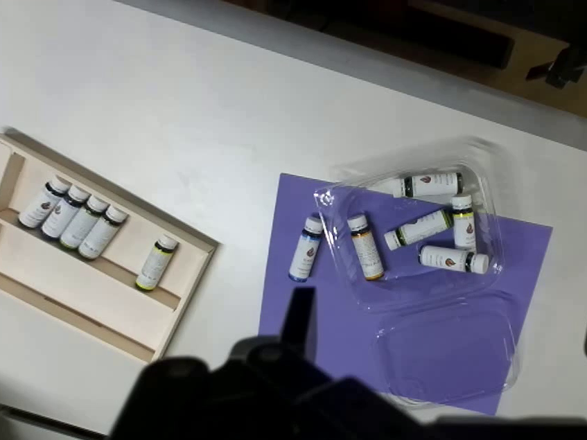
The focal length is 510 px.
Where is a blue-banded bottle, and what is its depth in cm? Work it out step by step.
Pixel: (307, 250)
Edges: (297, 280), (317, 216)
Apparent span = sqrt((317 - 297)^2 + (280 - 216)^2) = 67 px
Physical span ≈ 8.1 cm
Depth = focal length * physical span / apparent span = 510 * 8.1 / 67 = 61.7 cm
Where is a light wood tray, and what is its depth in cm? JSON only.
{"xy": [70, 319], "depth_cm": 65.4}
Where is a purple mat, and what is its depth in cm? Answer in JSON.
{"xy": [344, 339], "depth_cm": 65.2}
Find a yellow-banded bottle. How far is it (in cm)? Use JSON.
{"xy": [154, 263], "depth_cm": 61.6}
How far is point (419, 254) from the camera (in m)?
0.596
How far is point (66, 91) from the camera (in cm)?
58.6
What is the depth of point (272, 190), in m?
0.607
